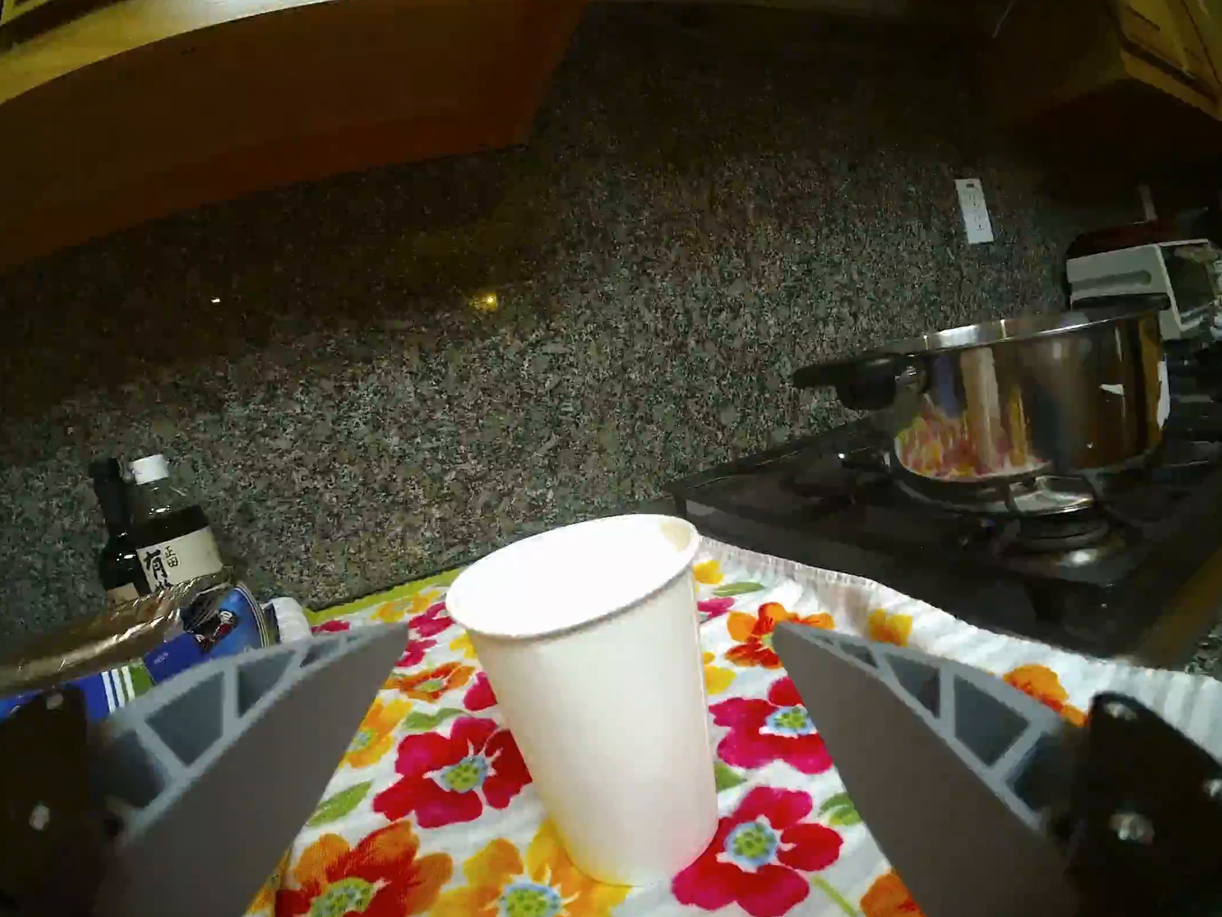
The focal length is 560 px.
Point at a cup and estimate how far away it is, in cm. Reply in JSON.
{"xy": [593, 705], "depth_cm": 15.1}
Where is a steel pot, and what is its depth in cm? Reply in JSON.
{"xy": [1032, 402], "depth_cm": 27.6}
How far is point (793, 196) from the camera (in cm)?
74.7
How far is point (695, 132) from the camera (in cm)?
69.3
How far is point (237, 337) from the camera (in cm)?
55.8
